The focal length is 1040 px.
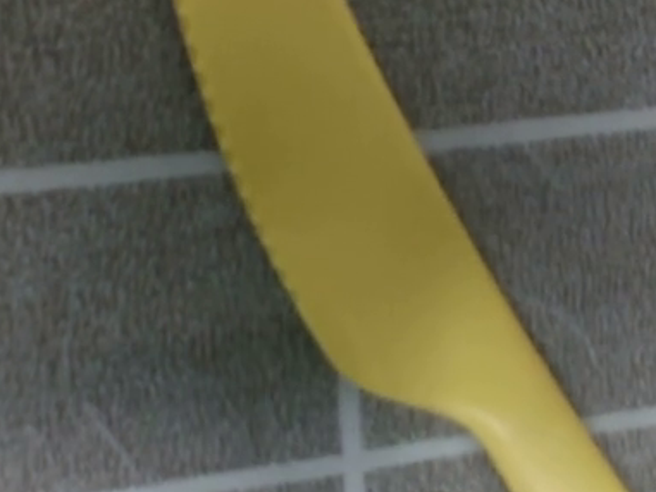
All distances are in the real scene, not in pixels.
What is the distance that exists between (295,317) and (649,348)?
4.9 centimetres

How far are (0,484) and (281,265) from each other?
1.63 inches

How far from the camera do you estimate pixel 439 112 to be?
0.423ft

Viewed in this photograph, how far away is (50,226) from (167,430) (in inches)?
1.11

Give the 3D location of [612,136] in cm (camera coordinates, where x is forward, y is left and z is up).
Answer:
(13.6, -3.6, 1.4)

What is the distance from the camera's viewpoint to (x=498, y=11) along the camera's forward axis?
0.426 ft

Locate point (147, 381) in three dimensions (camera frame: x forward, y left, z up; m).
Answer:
(0.121, 0.021, -0.016)

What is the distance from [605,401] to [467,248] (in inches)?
1.24

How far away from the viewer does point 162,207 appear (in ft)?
0.39

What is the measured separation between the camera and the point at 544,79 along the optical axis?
0.13 m

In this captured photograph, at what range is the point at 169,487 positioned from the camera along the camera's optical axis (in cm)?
12.4

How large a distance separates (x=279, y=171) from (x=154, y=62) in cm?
1.9

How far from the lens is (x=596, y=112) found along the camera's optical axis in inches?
5.33

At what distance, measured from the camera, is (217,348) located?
0.12m

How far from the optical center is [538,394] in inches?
5.19

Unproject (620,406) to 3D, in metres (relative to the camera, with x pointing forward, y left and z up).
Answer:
(0.141, -0.039, -0.022)

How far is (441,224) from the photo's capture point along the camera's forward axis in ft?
0.41

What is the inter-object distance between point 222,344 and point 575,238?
0.05m
